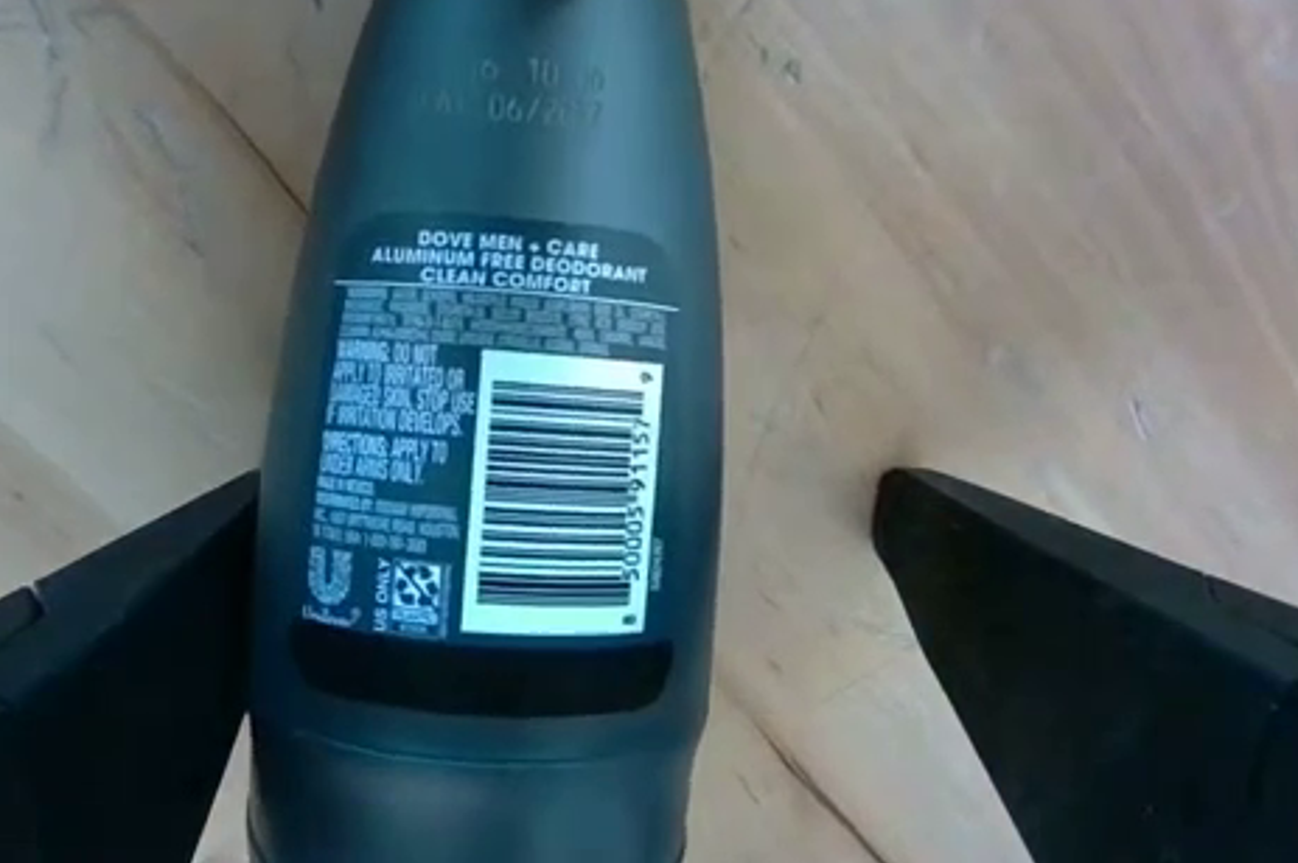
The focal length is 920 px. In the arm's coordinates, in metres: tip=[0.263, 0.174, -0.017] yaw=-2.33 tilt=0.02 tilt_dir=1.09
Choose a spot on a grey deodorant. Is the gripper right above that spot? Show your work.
Grey deodorant: pixel (506, 427)
Where the gripper would land: (613, 523)
Gap right in the picture ≈ -0.011 m
Gap up in the picture ≈ 0.026 m
Picture right, in the arm's axes = (cos(yaw), sin(yaw)) = (cos(-2.33), sin(-2.33)) = (-0.688, -0.725)
Picture up, in the arm's axes = (-sin(yaw), cos(yaw)) = (0.725, -0.688)
Move = gap right × picture right + gap up × picture up = -0.011 × (-0.688, -0.725) + 0.026 × (0.725, -0.688) = (0.026, -0.010) m
Target = tip + move = (0.263, 0.174) + (0.026, -0.010) = (0.289, 0.164) m
Length of the move = √(0.026² + (-0.010)²) = 0.028 m
Lined up (within 0.02 m)? 0.028 ≥ 0.02, so no
